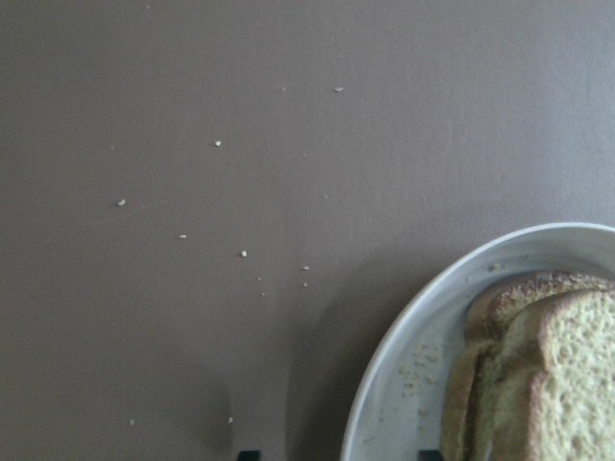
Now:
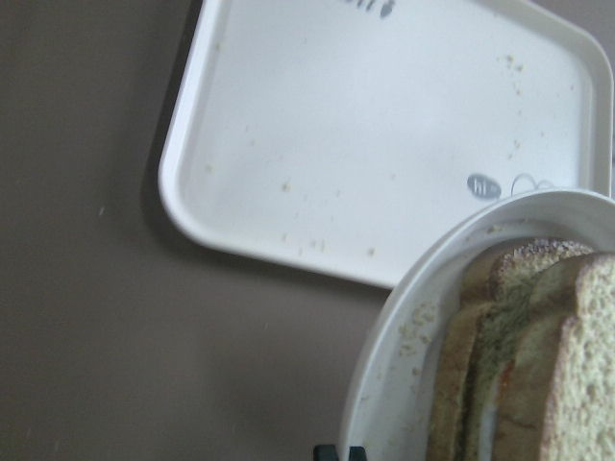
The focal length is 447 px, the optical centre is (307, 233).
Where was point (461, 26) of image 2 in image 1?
out of view
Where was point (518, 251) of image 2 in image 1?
moved
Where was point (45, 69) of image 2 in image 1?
out of view
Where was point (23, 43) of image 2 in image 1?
out of view
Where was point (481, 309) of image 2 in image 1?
moved
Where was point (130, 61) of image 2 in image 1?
out of view
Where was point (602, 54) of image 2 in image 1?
out of view
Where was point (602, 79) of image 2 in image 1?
out of view
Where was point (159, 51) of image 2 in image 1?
out of view
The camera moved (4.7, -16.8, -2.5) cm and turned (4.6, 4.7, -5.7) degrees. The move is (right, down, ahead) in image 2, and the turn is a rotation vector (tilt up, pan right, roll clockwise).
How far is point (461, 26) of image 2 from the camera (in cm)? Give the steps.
In image 1: out of view, so can't triangulate
Estimated depth ≈ 32.4 cm
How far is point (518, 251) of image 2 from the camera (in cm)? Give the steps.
In image 1: it moved, so can't triangulate
Estimated depth ≈ 17.5 cm
